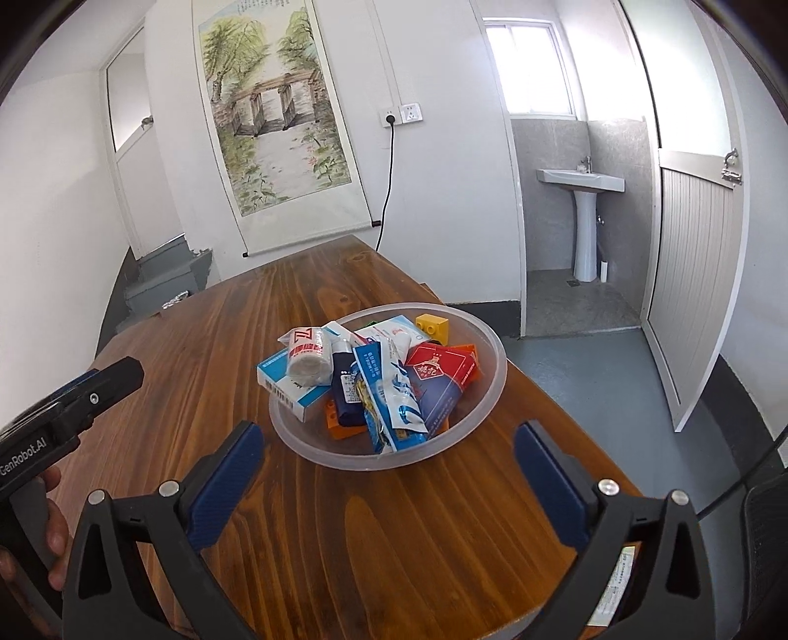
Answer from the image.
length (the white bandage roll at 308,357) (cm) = 5.3
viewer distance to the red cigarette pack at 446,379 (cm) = 24.2
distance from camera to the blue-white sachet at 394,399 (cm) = 21.2
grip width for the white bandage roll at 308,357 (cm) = 3.6
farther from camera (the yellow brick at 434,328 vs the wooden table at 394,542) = yellow brick
